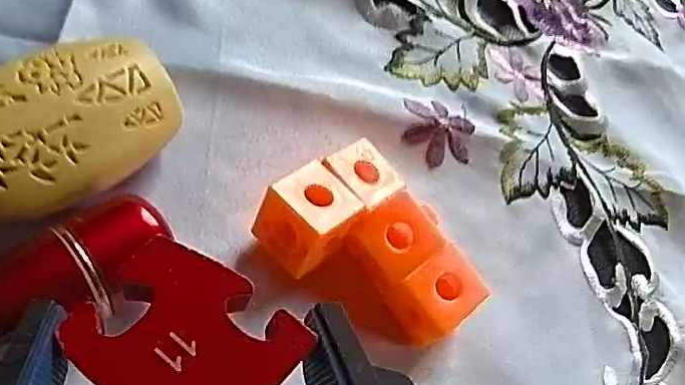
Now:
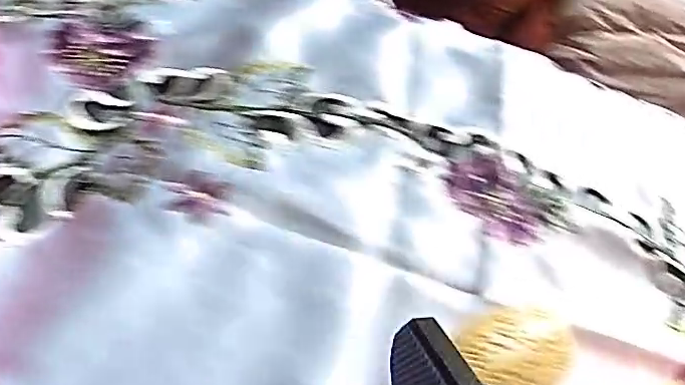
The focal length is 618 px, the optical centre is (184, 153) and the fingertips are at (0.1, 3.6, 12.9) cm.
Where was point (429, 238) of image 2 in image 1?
out of view
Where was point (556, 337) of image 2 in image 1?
[123, 79]
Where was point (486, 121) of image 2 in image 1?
out of view
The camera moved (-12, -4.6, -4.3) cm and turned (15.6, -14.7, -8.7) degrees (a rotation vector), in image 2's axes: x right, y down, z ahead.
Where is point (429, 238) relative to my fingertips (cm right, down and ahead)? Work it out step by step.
In image 1: out of view, so can't triangulate
Depth by eye ≈ 26.4 cm
Right of the camera ≈ 11.2 cm
Down from the camera ≈ 3.9 cm
Offset = (right, down, depth) − fingertips = (11.2, 3.9, 26.4) − (0.1, 3.6, 12.9) = (11.1, 0.3, 13.5) cm
Between the fingers? no
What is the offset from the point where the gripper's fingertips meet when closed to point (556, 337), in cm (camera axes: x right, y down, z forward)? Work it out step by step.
In image 1: (123, 79)
Lens distortion: too large to triangulate
Depth by eye ≈ 20.3 cm
Right of the camera ≈ 14.6 cm
Down from the camera ≈ 7.2 cm
Offset = (right, down, depth) − fingertips = (14.6, 7.2, 20.3) − (0.1, 3.6, 12.9) = (14.5, 3.6, 7.4) cm
Between the fingers? no
